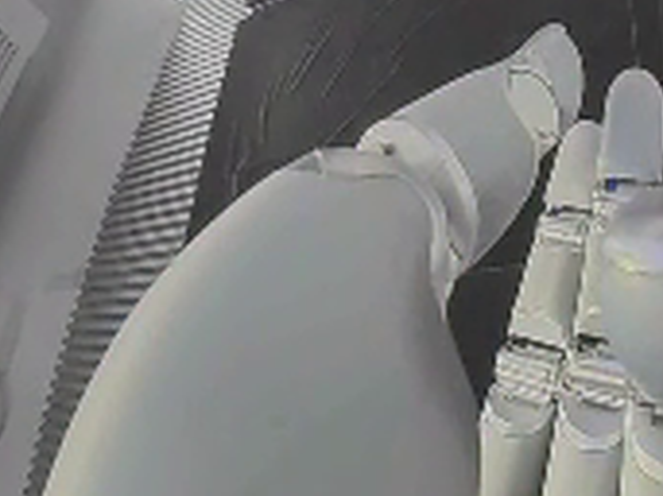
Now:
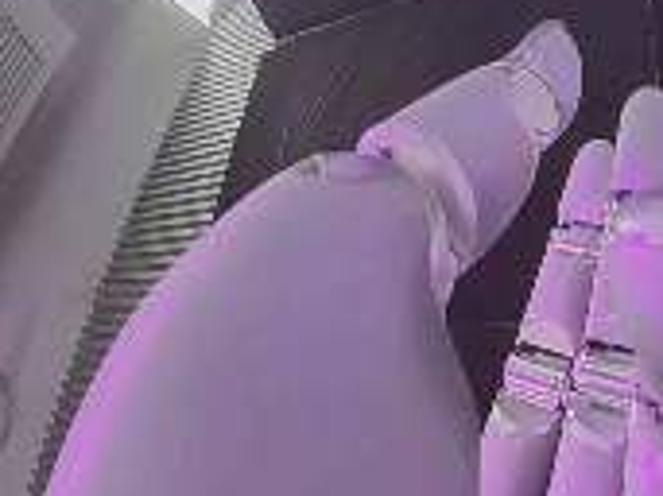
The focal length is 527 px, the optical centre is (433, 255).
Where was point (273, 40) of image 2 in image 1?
[248, 8]
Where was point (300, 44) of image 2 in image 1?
[276, 10]
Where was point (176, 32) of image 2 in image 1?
[149, 8]
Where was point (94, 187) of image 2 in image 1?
[75, 171]
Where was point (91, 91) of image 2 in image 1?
[66, 74]
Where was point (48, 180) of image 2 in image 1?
[28, 167]
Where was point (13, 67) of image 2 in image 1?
out of view
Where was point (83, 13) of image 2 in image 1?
out of view
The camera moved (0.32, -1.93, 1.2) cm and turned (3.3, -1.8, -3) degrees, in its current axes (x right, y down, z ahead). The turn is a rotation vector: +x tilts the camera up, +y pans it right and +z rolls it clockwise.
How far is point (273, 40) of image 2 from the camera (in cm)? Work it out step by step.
Same point in image 1: (248, 8)
Lens distortion: too large to triangulate
Depth by eye ≈ 156.1 cm
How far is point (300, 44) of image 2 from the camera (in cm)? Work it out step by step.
Same point in image 1: (276, 10)
Lens distortion: too large to triangulate
Depth by eye ≈ 148.0 cm
